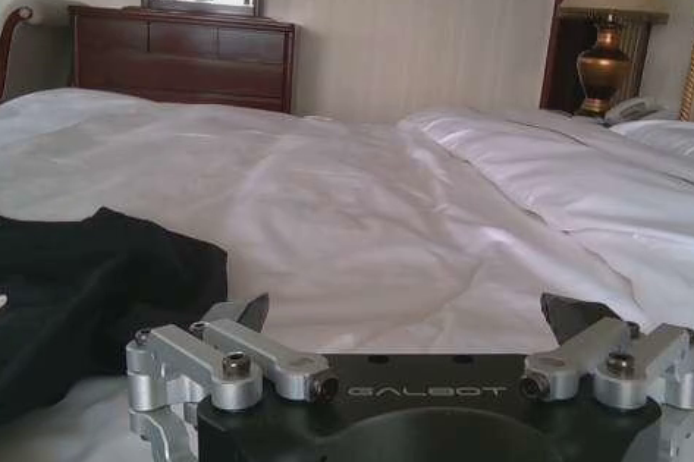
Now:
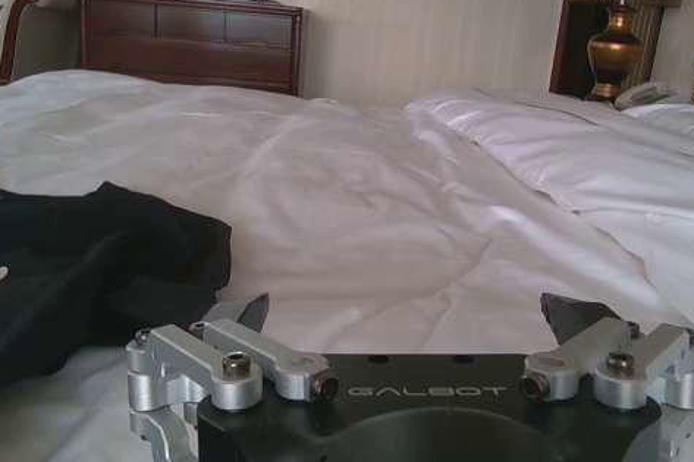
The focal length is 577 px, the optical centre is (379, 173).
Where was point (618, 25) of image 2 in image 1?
[607, 41]
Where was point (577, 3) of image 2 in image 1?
[566, 20]
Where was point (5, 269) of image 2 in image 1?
[4, 297]
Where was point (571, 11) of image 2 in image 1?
[560, 27]
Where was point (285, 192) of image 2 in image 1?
[279, 215]
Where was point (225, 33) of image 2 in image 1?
[216, 48]
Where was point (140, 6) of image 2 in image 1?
[132, 22]
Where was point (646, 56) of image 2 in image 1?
[634, 71]
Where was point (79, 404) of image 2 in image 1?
[82, 435]
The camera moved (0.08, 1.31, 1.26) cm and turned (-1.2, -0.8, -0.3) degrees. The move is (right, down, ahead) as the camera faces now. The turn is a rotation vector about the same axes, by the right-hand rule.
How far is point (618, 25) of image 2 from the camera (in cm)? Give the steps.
Match in image 1: (607, 41)
Lens distortion: small
Without the rotation = (607, 41) rotated by (1.2, 0.8, 0.3) degrees = (618, 29)
Disparity in y = 29 − 25 = 4 px, too small to triangulate
Depth by eye ≈ 230.3 cm
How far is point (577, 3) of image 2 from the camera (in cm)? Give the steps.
Match in image 1: (566, 20)
Lens distortion: small
Without the rotation = (566, 20) rotated by (1.2, 0.8, 0.3) degrees = (577, 7)
Disparity in y = 7 − 3 = 4 px, too small to triangulate
Depth by eye ≈ 339.3 cm
